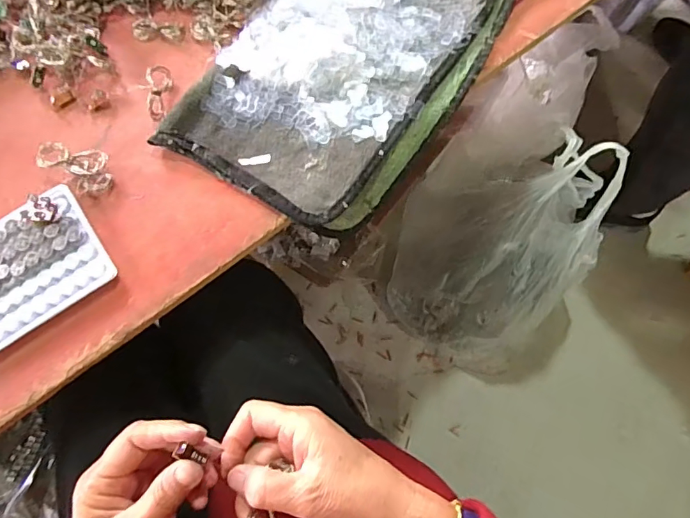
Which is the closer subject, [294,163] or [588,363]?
[294,163]

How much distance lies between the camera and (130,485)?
301 millimetres

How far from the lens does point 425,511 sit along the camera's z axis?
30.4cm

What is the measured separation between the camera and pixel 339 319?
894mm

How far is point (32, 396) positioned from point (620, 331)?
943mm

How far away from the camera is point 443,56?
41.1cm

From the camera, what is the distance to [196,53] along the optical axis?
0.426m

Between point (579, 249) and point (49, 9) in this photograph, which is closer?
point (49, 9)

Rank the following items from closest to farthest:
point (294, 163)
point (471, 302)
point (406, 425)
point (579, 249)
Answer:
point (294, 163)
point (579, 249)
point (471, 302)
point (406, 425)

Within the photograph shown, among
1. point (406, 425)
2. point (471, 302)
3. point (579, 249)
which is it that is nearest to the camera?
point (579, 249)

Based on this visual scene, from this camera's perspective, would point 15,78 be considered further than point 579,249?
No

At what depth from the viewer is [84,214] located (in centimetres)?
37.4

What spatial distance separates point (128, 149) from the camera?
15.66 inches

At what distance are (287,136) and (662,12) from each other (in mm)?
1100

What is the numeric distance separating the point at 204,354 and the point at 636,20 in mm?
1140

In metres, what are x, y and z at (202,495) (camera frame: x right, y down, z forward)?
(-0.087, 0.143, 0.297)

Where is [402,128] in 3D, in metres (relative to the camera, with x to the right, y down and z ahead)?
(0.047, -0.108, 0.394)

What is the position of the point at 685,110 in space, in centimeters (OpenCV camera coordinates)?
(40.6, -17.9, 58.5)

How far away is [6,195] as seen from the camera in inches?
15.09

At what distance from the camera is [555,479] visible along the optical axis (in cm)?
83.7

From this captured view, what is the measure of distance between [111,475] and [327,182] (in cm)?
24.5

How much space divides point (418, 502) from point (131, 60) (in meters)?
0.422

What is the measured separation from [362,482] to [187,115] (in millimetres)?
306
